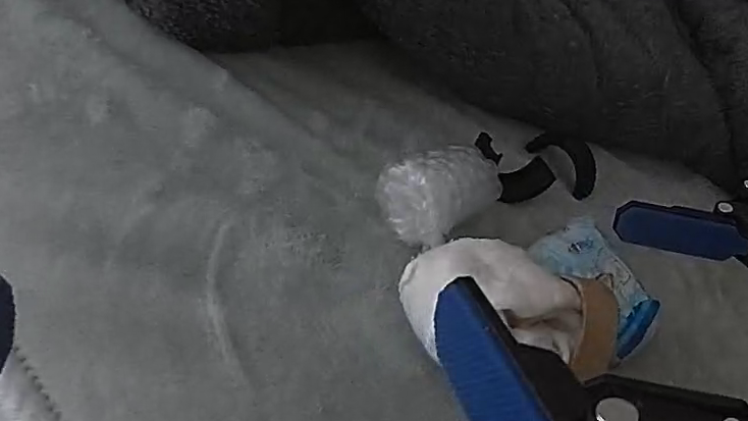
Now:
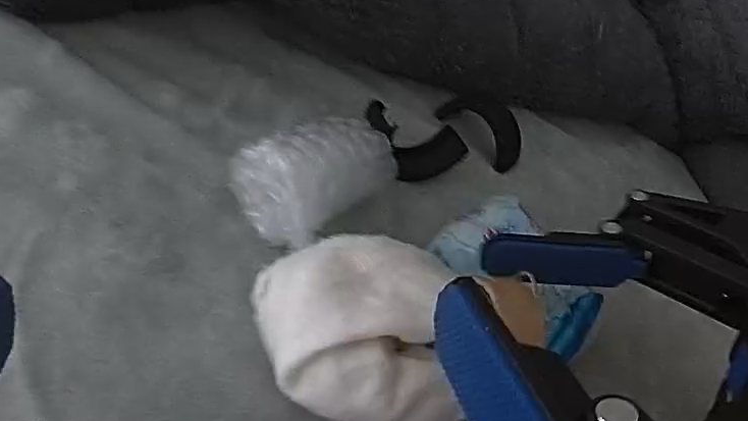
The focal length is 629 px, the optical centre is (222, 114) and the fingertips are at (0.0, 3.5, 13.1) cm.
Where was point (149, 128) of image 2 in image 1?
[306, 147]
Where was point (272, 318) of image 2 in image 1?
[416, 299]
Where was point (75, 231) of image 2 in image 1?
[259, 227]
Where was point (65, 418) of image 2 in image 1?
[259, 372]
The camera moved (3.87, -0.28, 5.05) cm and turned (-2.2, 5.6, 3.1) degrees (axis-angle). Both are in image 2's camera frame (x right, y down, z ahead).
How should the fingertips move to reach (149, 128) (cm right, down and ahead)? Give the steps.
Same point in image 1: (306, 147)
Lens distortion: small
Corrected for the turn = (306, 147) rotated by (2.2, -5.6, -3.1) degrees = (245, 120)
Disparity in x = 245 − 149 = 96 px
Pixels from centre = 245 − 222 = 23 px
Depth = (focal length × move right − pixels from centre × move ahead) ÷ disparity = (629 × 3.87 − 23 × 5.05) ÷ 96 = (2434.23 − 116.15) ÷ 96 = 2318.08 ÷ 96 = 24.1 cm
Right of the camera = (x − centre x) × depth ÷ focal length = (149 − 222) × 24.1 ÷ 629 = -2.8 cm
Down from the camera = (y − centre y) × depth ÷ focal length = (128 − 114) × 24.1 ÷ 629 = 0.5 cm
From the fingertips = (right, down, depth) − fingertips = (-2.8, 0.5, 24.1) − (0.0, 3.5, 13.1) = (-2.8, -3.0, 11.0) cm
Between the fingers? no
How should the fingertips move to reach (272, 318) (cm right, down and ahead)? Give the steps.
Same point in image 1: (416, 299)
Lens distortion: too large to triangulate
Depth by eye ≈ 16.1 cm
Right of the camera ≈ 1.3 cm
Down from the camera ≈ 5.5 cm
From the fingertips = (right, down, depth) − fingertips = (1.3, 5.5, 16.1) − (0.0, 3.5, 13.1) = (1.3, 2.0, 3.0) cm
Between the fingers? no
